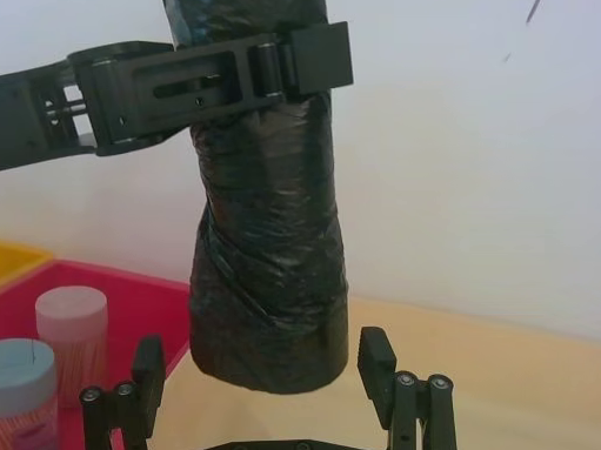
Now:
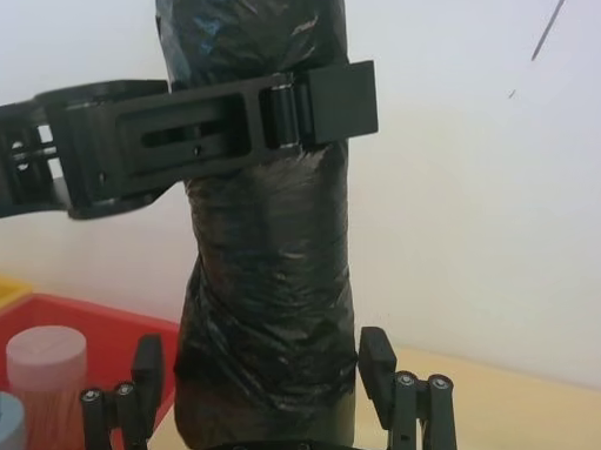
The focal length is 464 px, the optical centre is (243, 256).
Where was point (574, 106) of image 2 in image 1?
[566, 67]
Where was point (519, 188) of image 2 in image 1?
[513, 149]
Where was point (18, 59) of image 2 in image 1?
[36, 36]
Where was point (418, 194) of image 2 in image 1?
[416, 157]
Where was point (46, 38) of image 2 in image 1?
[61, 14]
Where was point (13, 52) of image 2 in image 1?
[31, 29]
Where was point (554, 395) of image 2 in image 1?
[546, 347]
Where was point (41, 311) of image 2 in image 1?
[65, 275]
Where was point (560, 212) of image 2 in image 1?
[553, 171]
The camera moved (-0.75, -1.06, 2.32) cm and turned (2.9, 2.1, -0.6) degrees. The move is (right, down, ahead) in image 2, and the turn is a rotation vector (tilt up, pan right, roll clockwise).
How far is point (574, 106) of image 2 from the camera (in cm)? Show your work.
Match in image 1: (566, 67)
Lens distortion: small
Corrected for the turn = (566, 67) rotated by (-2.9, -2.1, 0.6) degrees = (537, 101)
Disparity in x = 537 − 574 = -37 px
Pixels from centre = 537 − 243 = 294 px
Depth = (focal length × move right − pixels from centre × move ahead) / disparity = (464 × (-0.75) − 294 × 2.32) / (-37) = (-348 − 682.08) / (-37) = -1030.08 / (-37) = 27.8 cm
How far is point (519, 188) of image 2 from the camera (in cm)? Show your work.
Match in image 1: (513, 149)
Lens distortion: small
Corrected for the turn = (513, 149) rotated by (-2.9, -2.1, 0.6) degrees = (489, 178)
Disparity in x = 489 − 519 = -30 px
Pixels from centre = 489 − 243 = 246 px
Depth = (focal length × move right − pixels from centre × move ahead) / disparity = (464 × (-0.75) − 246 × 2.32) / (-30) = (-348 − 570.72) / (-30) = -918.72 / (-30) = 30.6 cm
